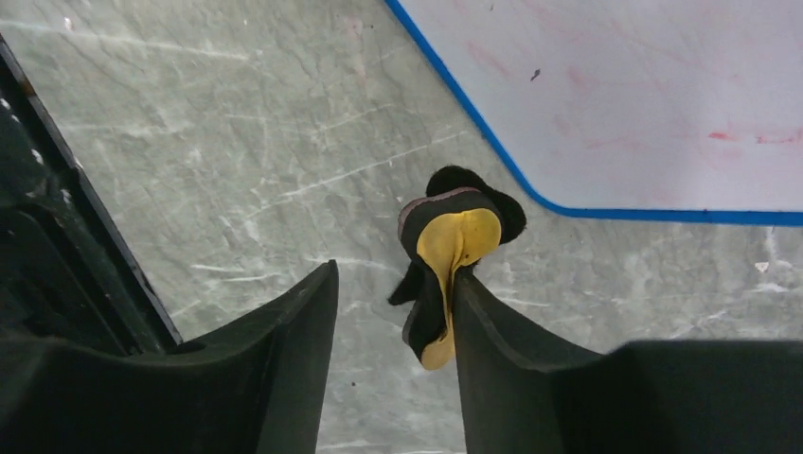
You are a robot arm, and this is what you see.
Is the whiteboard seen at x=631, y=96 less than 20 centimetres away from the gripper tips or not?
yes
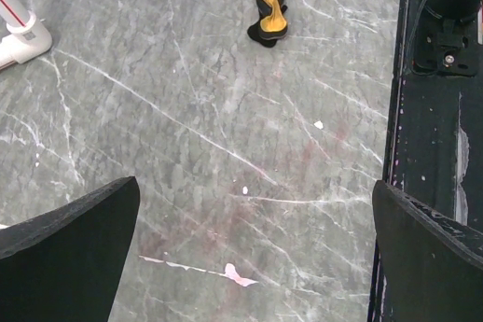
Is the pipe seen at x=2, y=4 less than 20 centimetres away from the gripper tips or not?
no
